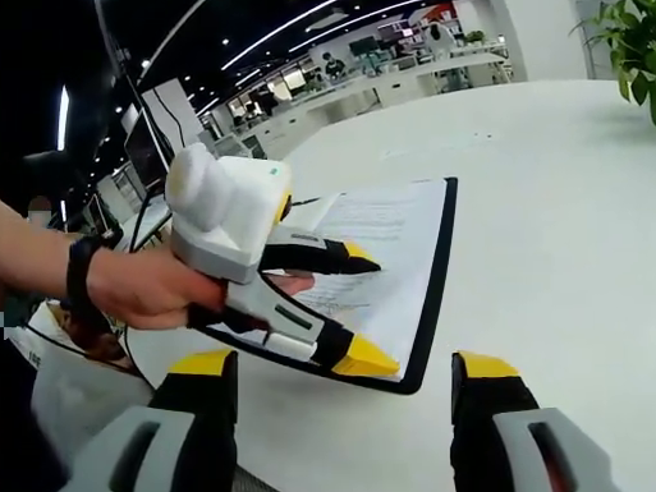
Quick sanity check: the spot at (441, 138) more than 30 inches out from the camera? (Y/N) N
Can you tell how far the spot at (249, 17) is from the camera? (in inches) 128.6 inches
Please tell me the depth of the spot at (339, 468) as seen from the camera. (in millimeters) 146 millimeters
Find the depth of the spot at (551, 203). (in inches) 9.4 inches
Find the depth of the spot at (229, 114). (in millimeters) 4947 millimeters
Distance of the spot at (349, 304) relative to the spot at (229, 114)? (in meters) 5.863 meters
